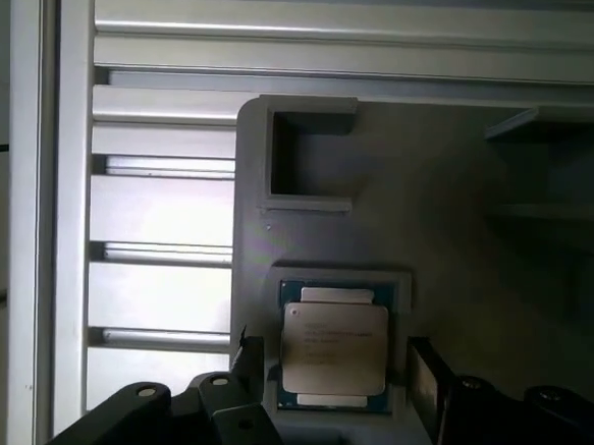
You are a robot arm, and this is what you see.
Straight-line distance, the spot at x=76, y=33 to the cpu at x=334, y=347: 0.177 m.
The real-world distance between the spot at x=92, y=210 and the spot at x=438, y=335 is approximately 0.164 m.
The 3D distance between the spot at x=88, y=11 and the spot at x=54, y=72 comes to 0.031 m.
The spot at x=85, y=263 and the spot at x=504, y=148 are 0.193 m apart.
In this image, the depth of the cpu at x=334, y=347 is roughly 0.160 m.
